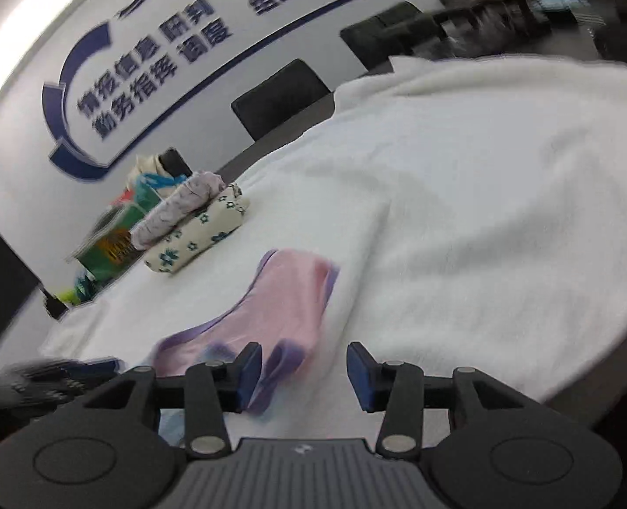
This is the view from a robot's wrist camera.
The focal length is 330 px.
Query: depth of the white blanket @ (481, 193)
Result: 0.233 metres.
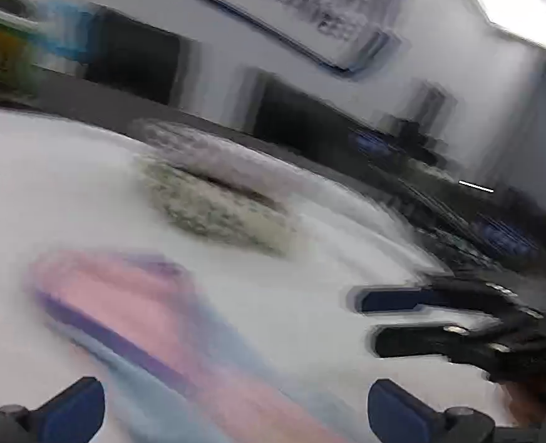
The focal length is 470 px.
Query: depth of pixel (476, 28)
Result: 4.227 metres.
